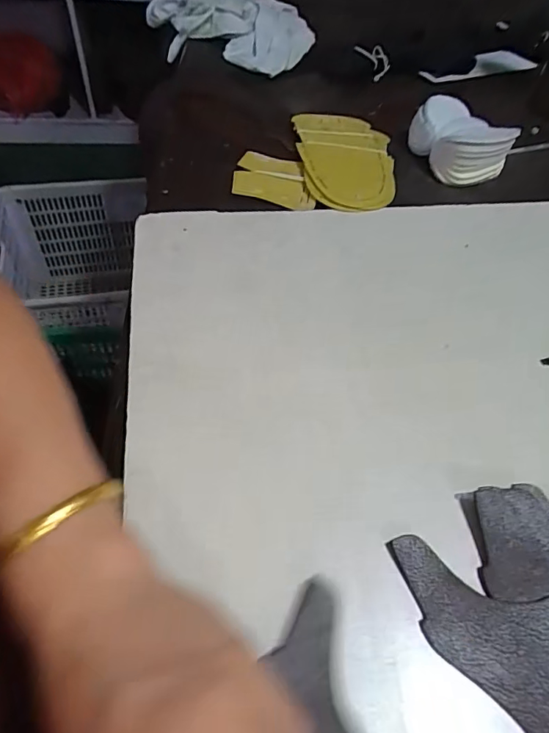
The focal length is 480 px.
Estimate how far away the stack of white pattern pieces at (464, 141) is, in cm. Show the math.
Opposite edges: (410, 122), (503, 167)
Real span ≈ 11.5 cm
Apparent span = √((503 − 410)² + (167 − 122)²) = 103 px
Depth = focal length × real span / apparent span = 480 × 11.5 / 103 = 53.6 cm
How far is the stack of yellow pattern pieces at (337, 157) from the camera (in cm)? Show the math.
Opposite edges: (301, 161), (394, 162)
Real span ≈ 9.9 cm
Apparent span = √((394 − 301)² + (162 − 161)²) = 93 px
Depth = focal length × real span / apparent span = 480 × 9.9 / 93 = 51.1 cm
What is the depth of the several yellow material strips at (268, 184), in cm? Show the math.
Opposite edges: (232, 178), (315, 201)
Real span ≈ 8.7 cm
Apparent span = √((315 − 232)² + (201 − 178)²) = 86 px
Depth = focal length × real span / apparent span = 480 × 8.7 / 86 = 48.6 cm
